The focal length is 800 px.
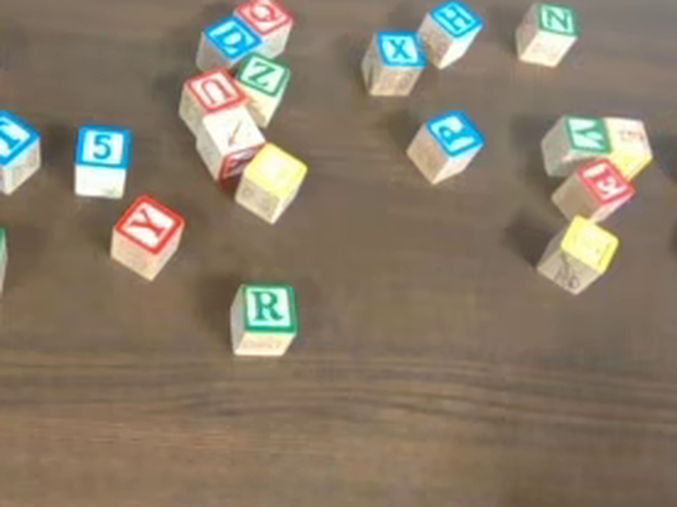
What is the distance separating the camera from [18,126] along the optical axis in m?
0.449

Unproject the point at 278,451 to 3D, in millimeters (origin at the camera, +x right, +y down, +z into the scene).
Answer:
(-33, 108, 429)

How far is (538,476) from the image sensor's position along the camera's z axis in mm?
470

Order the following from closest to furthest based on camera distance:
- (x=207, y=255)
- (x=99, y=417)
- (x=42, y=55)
(x=99, y=417), (x=207, y=255), (x=42, y=55)

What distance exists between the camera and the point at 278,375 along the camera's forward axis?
0.452 meters

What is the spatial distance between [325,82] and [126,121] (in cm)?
14.6

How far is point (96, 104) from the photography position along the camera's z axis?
1.677 ft

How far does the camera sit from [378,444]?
44.9cm

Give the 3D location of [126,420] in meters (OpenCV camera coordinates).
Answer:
(-0.114, 0.089, 0.412)

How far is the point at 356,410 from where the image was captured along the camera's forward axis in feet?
1.497

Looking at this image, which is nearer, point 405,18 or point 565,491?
point 565,491

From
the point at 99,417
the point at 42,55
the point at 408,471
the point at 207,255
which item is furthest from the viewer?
the point at 42,55

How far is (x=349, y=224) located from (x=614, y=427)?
19.9cm

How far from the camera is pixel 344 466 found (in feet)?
1.433

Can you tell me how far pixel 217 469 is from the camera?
414 millimetres

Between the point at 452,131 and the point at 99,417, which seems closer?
the point at 99,417

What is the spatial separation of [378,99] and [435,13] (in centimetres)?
7.5

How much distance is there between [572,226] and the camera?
53.1 centimetres

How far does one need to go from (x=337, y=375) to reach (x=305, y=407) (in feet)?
0.095

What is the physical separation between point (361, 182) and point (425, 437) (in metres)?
0.174

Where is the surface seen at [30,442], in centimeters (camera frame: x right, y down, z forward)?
(-16.0, 9.8, 38.9)

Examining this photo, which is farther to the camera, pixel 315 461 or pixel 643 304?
pixel 643 304

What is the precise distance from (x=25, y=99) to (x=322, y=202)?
0.667ft
